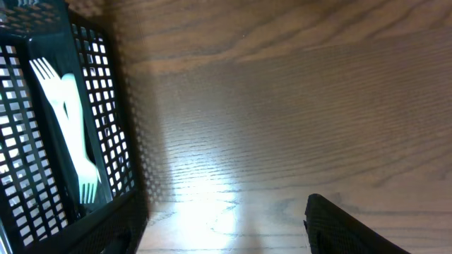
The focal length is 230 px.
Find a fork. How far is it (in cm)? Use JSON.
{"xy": [60, 89], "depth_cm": 27.4}
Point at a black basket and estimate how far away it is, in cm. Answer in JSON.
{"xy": [44, 32], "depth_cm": 25.9}
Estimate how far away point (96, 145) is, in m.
0.208
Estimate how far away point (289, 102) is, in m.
0.270
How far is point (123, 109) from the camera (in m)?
0.283
